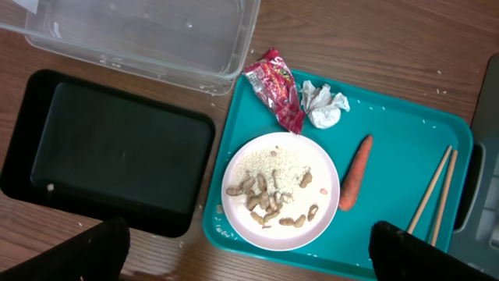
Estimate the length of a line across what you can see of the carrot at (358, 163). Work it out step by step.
Actual size ≈ 12.7 cm
Edge pixels: (343, 210), (368, 136)
Size in the image = sqrt((368 - 343)^2 + (210 - 136)^2) = 78 px
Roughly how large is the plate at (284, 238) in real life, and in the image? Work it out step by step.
Actual size ≈ 18.5 cm
Edge pixels: (280, 133), (280, 250)
Size in the image = 250 - 133 = 117 px
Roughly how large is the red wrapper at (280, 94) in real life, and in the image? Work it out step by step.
Actual size ≈ 12.1 cm
Edge pixels: (259, 60), (302, 127)
Size in the image = sqrt((302 - 259)^2 + (127 - 60)^2) = 80 px
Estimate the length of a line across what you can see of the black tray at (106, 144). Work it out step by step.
Actual size ≈ 19.9 cm
Edge pixels: (90, 216), (126, 93)
Size in the image = sqrt((126 - 90)^2 + (216 - 93)^2) = 128 px
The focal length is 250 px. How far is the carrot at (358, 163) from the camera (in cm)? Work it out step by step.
Distance = focal length * actual size / size in the image = 250 * 12.7 / 78 = 40.7 cm
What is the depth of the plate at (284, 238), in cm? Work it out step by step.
Distance = focal length * actual size / size in the image = 250 * 18.5 / 117 = 39.5 cm
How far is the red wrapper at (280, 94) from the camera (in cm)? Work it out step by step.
Distance = focal length * actual size / size in the image = 250 * 12.1 / 80 = 37.8 cm
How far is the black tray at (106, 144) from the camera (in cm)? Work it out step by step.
Distance = focal length * actual size / size in the image = 250 * 19.9 / 128 = 38.9 cm
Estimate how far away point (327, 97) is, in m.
0.392
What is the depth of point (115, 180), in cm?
39.6
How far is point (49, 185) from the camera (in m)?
0.389
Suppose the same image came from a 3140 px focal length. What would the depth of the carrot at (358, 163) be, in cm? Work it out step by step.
Distance = focal length * actual size / size in the image = 3140 * 12.7 / 78 = 511.3 cm
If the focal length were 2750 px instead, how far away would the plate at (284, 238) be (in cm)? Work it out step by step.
Distance = focal length * actual size / size in the image = 2750 * 18.5 / 117 = 434.8 cm
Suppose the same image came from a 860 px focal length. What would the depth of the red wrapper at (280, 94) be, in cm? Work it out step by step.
Distance = focal length * actual size / size in the image = 860 * 12.1 / 80 = 130.1 cm
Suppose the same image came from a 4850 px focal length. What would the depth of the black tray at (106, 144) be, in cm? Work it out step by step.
Distance = focal length * actual size / size in the image = 4850 * 19.9 / 128 = 754.0 cm
